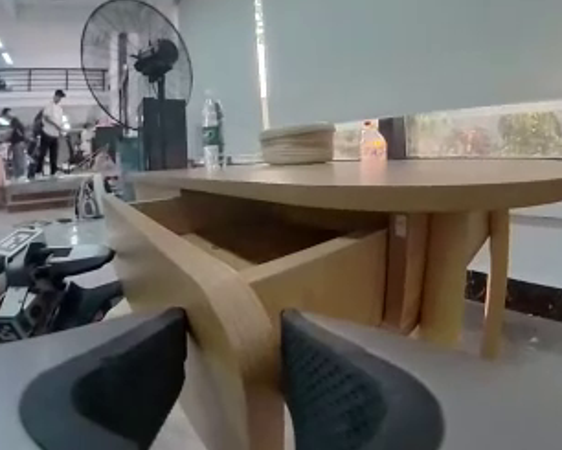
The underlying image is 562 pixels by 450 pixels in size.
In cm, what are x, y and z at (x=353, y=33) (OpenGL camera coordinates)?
(41.8, 97.6, -124.4)

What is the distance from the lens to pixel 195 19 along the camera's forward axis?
255.1 centimetres

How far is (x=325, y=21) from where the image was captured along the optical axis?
4.407 ft

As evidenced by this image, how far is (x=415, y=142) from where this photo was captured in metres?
1.353

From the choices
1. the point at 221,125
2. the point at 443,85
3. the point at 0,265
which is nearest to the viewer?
the point at 0,265

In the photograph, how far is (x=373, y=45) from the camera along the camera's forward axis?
46.67 inches

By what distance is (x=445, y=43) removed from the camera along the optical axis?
3.101 feet

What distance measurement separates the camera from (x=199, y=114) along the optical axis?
2850mm

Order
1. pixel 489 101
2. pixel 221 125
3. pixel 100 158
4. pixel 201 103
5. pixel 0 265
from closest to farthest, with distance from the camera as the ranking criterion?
pixel 0 265
pixel 221 125
pixel 489 101
pixel 201 103
pixel 100 158

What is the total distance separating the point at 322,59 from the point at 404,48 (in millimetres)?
519

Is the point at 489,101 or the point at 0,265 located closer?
the point at 0,265

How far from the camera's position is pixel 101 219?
2.429m

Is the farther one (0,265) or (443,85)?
(443,85)

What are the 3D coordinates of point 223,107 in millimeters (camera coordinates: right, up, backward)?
(-528, 1097, -2406)

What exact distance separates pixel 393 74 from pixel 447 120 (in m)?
0.333

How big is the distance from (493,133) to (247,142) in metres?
1.712

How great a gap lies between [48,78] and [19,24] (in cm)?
146.1

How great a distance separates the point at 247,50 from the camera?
1.951 meters

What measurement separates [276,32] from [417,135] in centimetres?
119.1

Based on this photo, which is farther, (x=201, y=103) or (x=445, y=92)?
(x=201, y=103)

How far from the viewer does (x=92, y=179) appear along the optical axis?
239.6 centimetres

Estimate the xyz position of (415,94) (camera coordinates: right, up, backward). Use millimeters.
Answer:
(621, 551, -1116)

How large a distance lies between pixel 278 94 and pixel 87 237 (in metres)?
1.776
